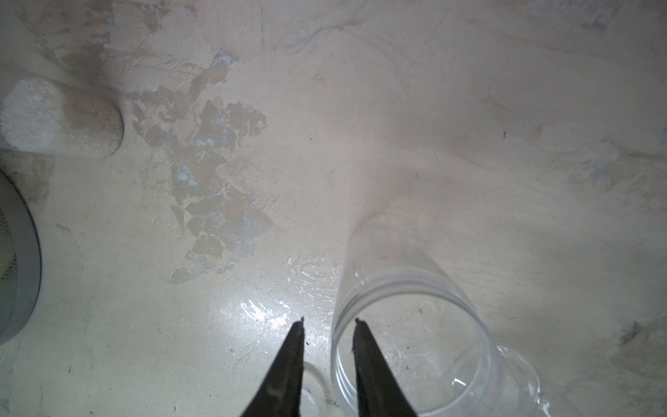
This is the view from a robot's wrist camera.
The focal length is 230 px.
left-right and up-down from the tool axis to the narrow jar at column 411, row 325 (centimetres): 7.0 right, 9.1 down
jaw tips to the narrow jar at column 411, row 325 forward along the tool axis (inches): 3.1
